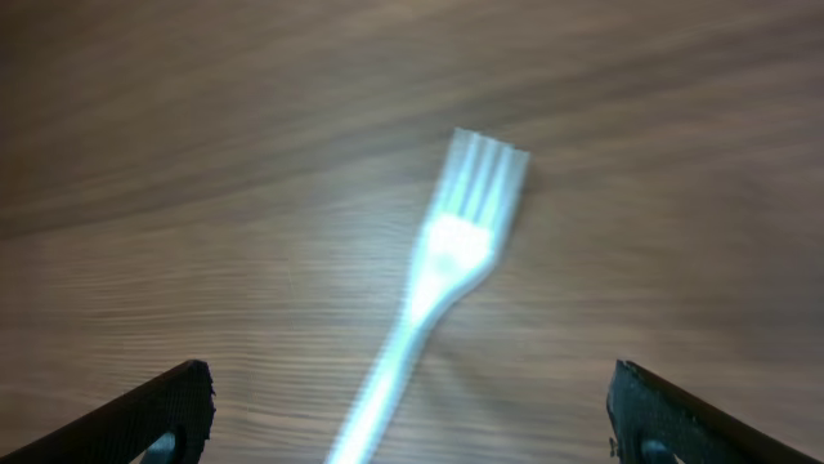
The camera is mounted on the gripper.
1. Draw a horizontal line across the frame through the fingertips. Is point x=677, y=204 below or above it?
above
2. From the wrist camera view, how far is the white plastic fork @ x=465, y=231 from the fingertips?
78 mm
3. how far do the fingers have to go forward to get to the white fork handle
54 mm
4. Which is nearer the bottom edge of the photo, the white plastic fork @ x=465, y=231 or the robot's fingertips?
the robot's fingertips
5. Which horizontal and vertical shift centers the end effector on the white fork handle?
12 mm to the left / 60 mm down
